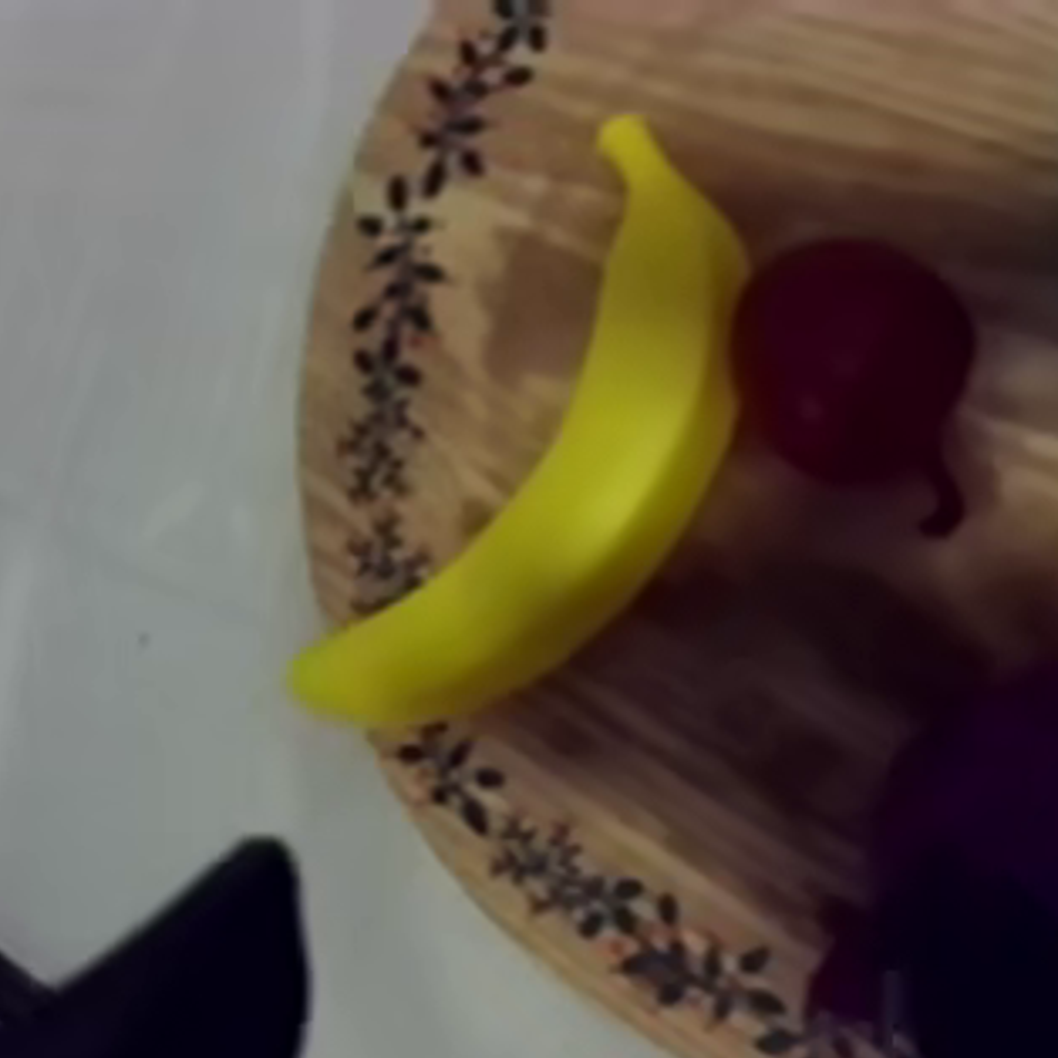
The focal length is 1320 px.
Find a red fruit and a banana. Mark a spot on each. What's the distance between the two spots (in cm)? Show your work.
Red fruit: at (854, 331), depth ≈ 23.6 cm
Banana: at (564, 557), depth ≈ 26.0 cm
Offset in the image plane ≈ 6.8 cm
Depth offset = 26.0 - 23.6 = 2.4 cm
Distance = √(offset in the image plane² + depth offset²) = √(6.8² + 2.4²) = 7.2 cm
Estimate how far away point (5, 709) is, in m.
0.364
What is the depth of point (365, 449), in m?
0.304
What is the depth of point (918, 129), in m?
0.265
